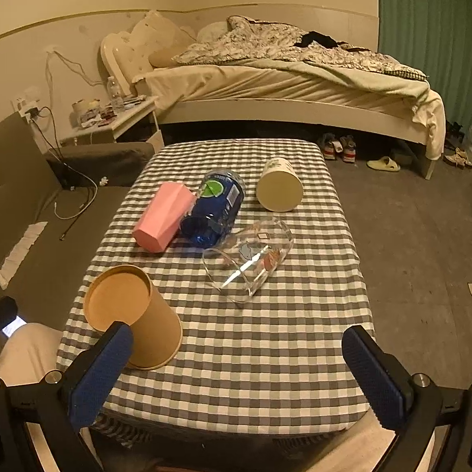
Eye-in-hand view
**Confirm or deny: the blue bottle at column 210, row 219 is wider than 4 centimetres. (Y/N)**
Y

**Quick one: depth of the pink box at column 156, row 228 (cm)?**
32.3 centimetres

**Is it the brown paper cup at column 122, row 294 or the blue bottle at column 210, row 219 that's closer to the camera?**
the brown paper cup

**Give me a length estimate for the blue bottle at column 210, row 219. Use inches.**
4.8 inches

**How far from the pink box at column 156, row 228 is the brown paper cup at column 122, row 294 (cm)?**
12.7 centimetres

